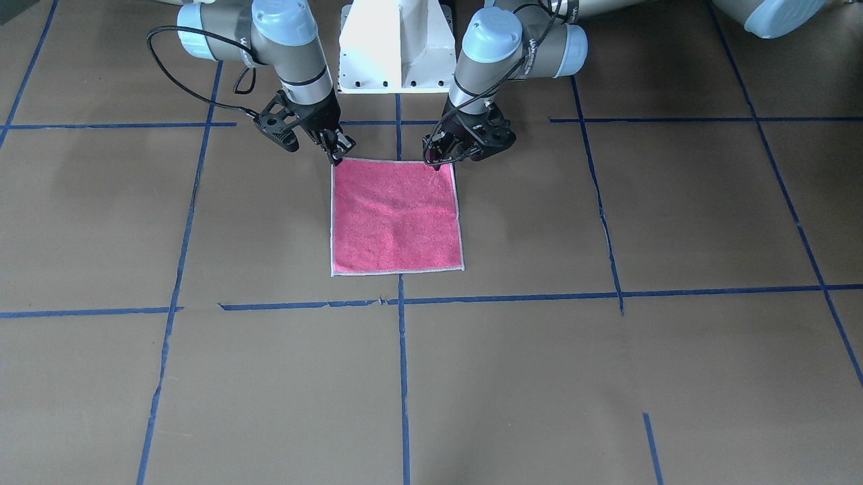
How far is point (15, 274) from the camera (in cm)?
82.6
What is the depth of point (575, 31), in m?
0.70
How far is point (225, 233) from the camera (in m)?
0.88
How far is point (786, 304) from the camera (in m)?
0.86
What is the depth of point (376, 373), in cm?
78.2
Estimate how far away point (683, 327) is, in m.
0.84
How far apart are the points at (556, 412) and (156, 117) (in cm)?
97.7
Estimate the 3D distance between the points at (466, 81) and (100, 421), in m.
0.78
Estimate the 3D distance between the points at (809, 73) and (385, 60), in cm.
101.5
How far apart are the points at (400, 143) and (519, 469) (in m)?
0.65
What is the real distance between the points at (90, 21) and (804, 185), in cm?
162.3
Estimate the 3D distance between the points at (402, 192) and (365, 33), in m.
0.38
